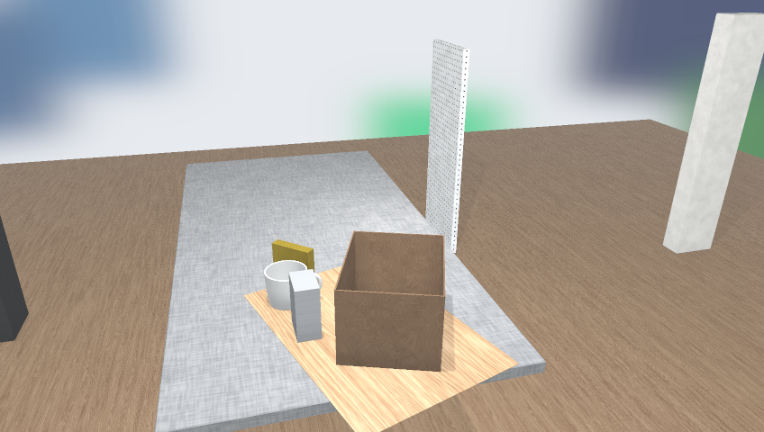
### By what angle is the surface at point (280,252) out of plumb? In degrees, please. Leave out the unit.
0

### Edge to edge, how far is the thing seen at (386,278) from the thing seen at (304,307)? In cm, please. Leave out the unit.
4.3

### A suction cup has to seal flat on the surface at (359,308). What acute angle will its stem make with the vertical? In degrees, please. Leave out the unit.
90

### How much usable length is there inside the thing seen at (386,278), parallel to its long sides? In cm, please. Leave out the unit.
25.0

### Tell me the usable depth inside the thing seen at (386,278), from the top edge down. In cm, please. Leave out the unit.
16.6

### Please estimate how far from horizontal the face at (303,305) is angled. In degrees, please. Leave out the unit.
90

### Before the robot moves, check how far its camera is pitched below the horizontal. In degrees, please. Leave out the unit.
24

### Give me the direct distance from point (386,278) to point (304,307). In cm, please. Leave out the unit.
24.0

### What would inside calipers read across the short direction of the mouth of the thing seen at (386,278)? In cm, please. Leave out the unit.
19.7

